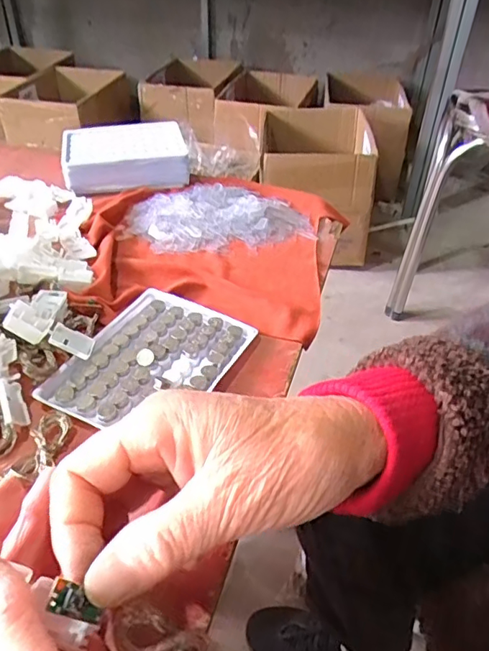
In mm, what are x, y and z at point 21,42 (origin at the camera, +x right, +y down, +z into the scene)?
(-1013, -1288, 2373)

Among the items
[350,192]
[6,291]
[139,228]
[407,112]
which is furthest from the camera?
[407,112]

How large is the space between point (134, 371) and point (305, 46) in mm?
2061

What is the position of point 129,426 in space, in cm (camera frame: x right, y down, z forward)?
(-4.3, 3.8, 19.5)

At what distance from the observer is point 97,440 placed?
0.19 meters

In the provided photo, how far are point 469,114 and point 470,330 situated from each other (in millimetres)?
852

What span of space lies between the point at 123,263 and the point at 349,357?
79.3 centimetres

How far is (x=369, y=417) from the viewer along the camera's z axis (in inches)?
8.35

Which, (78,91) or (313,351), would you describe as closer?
(313,351)

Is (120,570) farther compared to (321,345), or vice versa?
(321,345)

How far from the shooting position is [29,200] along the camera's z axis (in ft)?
1.78

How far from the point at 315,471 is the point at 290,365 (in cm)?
17.1

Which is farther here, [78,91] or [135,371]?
[78,91]

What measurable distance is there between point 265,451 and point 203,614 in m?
0.09

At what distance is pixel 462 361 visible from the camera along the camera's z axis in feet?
0.81

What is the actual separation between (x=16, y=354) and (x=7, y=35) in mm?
2622

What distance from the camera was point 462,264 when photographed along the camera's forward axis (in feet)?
4.65

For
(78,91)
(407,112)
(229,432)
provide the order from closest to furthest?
(229,432), (407,112), (78,91)

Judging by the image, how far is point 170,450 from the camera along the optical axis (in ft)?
0.64

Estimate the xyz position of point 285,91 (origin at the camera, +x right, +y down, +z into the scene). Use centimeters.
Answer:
(15.0, -84.7, 188.6)

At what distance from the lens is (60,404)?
31.1 cm

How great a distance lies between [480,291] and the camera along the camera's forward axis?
4.415ft

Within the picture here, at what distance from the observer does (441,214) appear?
66.94 inches
